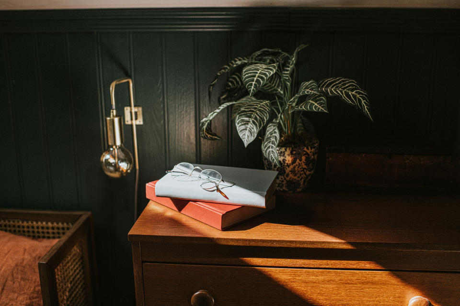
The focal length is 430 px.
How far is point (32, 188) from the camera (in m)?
1.19
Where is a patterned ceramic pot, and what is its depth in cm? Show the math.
Position in the image: (294, 166)
Endpoints: (277, 190), (315, 138)
Size in pixels = √((315 − 277)² + (190 − 138)²) = 64 px
True size ≈ 14.0 cm
Distance from the camera = focal length × true size ÷ size in pixels = 430 × 14.0 ÷ 64 = 94.1 cm
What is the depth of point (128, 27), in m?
1.07
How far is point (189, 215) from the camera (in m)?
0.84
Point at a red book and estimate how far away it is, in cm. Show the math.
Position in the image: (209, 209)
Endpoints: (147, 198), (273, 207)
Size in pixels = √((273 − 147)² + (207 − 198)²) = 126 px
True size ≈ 24.3 cm
Distance from the camera = focal length × true size ÷ size in pixels = 430 × 24.3 ÷ 126 = 82.9 cm
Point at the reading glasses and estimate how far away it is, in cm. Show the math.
Position in the image: (198, 176)
Endpoints: (167, 170), (228, 197)
Size in pixels = √((228 − 167)² + (197 − 170)²) = 67 px
True size ≈ 13.8 cm
Distance from the camera = focal length × true size ÷ size in pixels = 430 × 13.8 ÷ 67 = 88.6 cm
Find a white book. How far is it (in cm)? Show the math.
Position in the image: (236, 192)
Endpoints: (155, 188), (275, 186)
Size in pixels = √((275 − 155)² + (188 − 186)²) = 120 px
True size ≈ 23.7 cm
Distance from the camera = focal length × true size ÷ size in pixels = 430 × 23.7 ÷ 120 = 84.9 cm
